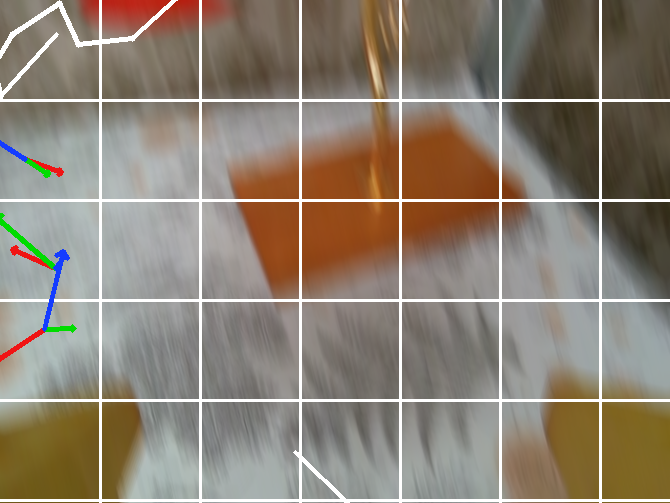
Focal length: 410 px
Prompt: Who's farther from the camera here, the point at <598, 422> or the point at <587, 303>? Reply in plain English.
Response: I think the point at <587, 303>.

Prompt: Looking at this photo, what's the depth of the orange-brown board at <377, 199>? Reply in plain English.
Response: The depth is 12.6 inches.

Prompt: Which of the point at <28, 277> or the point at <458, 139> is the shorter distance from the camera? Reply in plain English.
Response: The point at <28, 277> is nearer the lens.

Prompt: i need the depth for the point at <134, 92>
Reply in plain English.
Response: Maybe 16.7 inches.

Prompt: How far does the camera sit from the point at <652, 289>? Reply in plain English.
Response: Roughly 13.2 inches.

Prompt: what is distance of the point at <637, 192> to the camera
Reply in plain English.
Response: Around 13.7 inches.

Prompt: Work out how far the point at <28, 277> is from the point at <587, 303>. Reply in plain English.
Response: Just about 15.7 inches.

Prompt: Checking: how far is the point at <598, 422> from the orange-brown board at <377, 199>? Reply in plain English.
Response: Around 10.0 inches.

